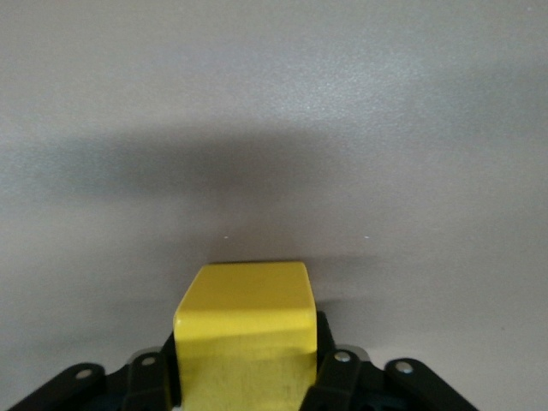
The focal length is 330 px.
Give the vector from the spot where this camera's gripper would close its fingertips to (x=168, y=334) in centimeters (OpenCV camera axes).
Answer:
(-4.3, 0.4, 0.0)

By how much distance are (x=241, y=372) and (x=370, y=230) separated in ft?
0.269

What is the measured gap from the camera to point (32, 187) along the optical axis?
5.85 inches

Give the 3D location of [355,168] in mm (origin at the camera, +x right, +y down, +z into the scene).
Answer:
(35, -17, 147)

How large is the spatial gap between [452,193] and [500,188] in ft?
0.072

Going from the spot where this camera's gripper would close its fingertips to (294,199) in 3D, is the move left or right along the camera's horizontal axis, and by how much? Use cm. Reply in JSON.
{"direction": "right", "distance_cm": 1.9}

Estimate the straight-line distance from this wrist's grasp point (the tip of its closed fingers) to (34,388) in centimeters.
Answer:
12.0

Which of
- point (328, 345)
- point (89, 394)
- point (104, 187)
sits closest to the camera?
point (89, 394)

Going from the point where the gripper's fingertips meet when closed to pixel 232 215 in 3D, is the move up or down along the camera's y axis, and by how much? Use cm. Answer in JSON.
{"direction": "up", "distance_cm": 5.6}

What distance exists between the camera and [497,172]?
148 mm

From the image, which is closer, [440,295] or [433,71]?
[433,71]

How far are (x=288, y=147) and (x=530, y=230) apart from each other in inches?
4.70

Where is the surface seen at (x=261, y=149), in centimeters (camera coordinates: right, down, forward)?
(-0.6, -2.5, 14.5)

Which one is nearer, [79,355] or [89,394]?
[89,394]

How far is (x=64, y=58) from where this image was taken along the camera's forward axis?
137 millimetres

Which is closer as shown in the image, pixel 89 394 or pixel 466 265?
pixel 89 394

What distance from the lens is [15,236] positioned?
0.503ft

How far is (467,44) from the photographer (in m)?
0.136

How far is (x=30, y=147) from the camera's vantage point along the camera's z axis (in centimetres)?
14.5

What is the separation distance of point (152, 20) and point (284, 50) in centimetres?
5.5

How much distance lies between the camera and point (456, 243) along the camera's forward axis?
15.5 cm

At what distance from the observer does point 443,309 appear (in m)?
0.162

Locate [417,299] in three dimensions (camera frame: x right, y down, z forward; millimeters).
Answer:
(69, 45, 160)

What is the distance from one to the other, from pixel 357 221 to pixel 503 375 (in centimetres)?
11.5

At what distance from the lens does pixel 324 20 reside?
5.29 inches

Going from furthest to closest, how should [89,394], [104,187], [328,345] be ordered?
[104,187]
[328,345]
[89,394]
